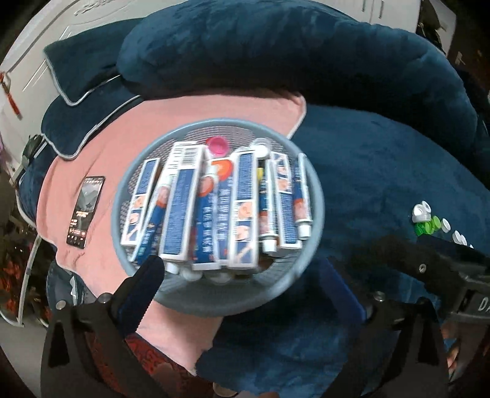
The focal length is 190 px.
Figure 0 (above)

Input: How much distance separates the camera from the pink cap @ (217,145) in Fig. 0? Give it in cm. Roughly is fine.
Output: The distance from the camera to the pink cap @ (217,145) in Fig. 0 is 25 centimeters.
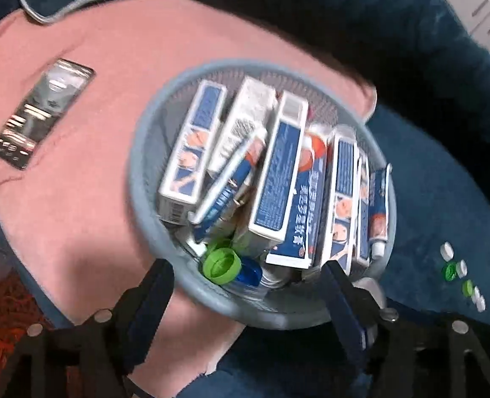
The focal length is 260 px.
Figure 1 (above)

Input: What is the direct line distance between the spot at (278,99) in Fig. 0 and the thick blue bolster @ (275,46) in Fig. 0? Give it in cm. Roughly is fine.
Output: The distance of the spot at (278,99) in Fig. 0 from the thick blue bolster @ (275,46) in Fig. 0 is about 14 centimeters.
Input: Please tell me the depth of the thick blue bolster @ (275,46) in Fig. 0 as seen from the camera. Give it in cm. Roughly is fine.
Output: The image puts the thick blue bolster @ (275,46) in Fig. 0 at a depth of 29 centimeters.
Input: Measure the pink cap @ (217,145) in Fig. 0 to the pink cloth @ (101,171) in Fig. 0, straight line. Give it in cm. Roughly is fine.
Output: From the pink cap @ (217,145) in Fig. 0 to the pink cloth @ (101,171) in Fig. 0 it is 27 centimeters.
